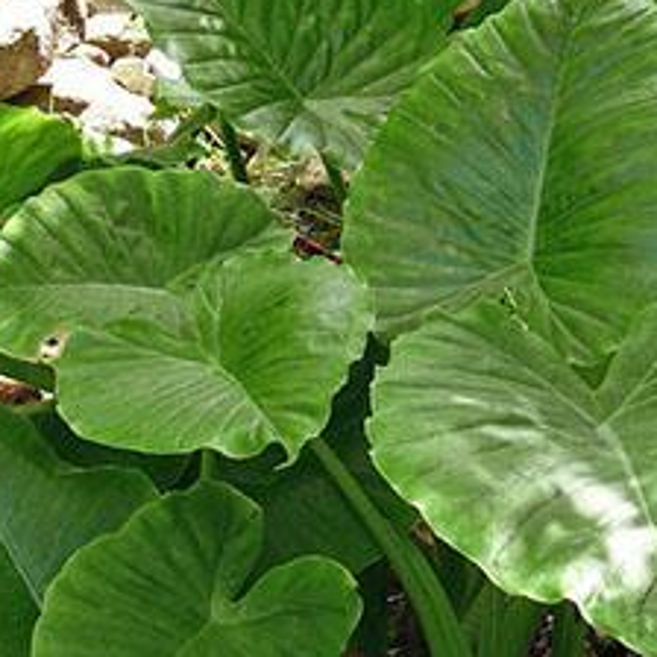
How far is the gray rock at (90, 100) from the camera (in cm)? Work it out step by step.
Endpoints: (48, 70), (150, 134)
Actual span ≈ 24.4 cm
Apparent span = √((150 − 48)² + (134 − 70)²) = 120 px
Focal length ≈ 1840 px
Distance from the camera = focal length × actual span / apparent span = 1840 × 24.4 / 120 = 374.1 cm
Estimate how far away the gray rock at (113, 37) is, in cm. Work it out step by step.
Endpoints: (84, 35), (148, 35)
Actual span ≈ 14.4 cm
Apparent span = 148 − 84 = 64 px
Distance from the camera = focal length × actual span / apparent span = 1840 × 14.4 / 64 = 414.0 cm
